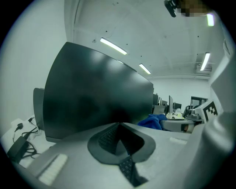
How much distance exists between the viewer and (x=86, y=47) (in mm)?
147

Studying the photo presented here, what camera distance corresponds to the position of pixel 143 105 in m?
0.31

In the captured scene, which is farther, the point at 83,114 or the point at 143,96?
the point at 143,96

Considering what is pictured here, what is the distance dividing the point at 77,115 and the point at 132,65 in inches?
163.60

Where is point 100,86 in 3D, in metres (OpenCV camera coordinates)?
(-0.062, -0.026, 0.178)

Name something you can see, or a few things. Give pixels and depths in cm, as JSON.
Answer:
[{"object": "cloth", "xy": [152, 120], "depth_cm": 15.3}]

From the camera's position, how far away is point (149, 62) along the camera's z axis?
9.694 feet

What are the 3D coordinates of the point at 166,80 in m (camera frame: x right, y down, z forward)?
(3.163, -0.995, 2.999)

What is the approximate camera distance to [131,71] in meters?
0.26

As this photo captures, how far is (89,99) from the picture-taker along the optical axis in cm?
15.8

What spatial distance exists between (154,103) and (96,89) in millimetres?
1249

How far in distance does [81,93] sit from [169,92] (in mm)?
4178

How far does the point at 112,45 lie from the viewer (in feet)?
5.57

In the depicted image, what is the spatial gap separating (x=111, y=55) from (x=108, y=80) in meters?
3.53

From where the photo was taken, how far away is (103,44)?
7.129ft

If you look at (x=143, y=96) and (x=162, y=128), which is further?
(x=143, y=96)

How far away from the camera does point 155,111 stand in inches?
32.07

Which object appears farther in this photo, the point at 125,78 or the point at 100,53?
the point at 125,78
